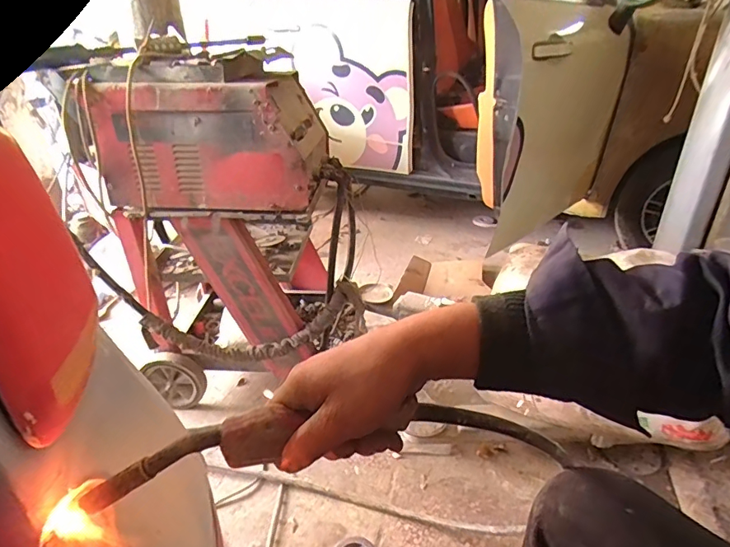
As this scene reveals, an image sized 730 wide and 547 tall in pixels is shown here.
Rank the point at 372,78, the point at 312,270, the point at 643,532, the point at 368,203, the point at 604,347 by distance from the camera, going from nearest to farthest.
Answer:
the point at 604,347 < the point at 643,532 < the point at 312,270 < the point at 372,78 < the point at 368,203

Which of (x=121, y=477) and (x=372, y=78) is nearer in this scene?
(x=121, y=477)

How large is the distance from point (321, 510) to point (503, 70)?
1.251 metres

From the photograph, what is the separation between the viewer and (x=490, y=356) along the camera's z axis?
374 millimetres

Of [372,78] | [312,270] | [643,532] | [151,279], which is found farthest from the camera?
[372,78]

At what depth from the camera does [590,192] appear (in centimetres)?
200.8

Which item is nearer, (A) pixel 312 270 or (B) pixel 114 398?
(B) pixel 114 398

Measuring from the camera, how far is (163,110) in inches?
39.90

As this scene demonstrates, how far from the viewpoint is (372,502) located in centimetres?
109.9

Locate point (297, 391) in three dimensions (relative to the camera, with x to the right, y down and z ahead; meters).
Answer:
(-0.052, 0.092, 0.370)

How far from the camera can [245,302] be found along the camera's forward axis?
3.965ft

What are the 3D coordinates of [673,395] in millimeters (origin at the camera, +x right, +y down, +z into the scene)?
(227, 90, 351)

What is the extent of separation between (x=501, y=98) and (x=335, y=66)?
1159 mm

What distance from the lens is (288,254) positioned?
1.314 m

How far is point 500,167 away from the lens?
1498 millimetres

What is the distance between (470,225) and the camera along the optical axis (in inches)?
95.14

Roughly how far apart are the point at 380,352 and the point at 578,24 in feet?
5.496

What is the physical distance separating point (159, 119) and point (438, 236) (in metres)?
1.569

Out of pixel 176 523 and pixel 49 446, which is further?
pixel 176 523

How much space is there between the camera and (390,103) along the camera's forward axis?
228.9 cm

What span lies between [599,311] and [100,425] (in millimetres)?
435

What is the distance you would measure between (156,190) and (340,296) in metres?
0.508

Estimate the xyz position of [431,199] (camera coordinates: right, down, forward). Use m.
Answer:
(0.365, -0.406, 2.629)
